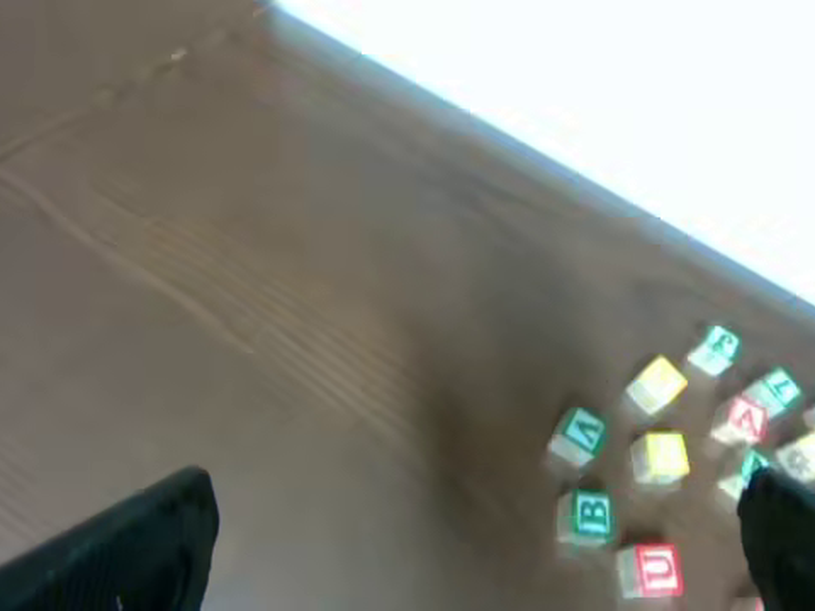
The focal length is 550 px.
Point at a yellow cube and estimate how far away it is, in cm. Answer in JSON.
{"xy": [661, 382], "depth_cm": 43.8}
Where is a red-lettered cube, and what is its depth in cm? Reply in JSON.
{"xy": [649, 567], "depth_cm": 36.2}
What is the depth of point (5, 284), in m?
0.41
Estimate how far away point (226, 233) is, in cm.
46.7
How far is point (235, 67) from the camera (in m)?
0.57
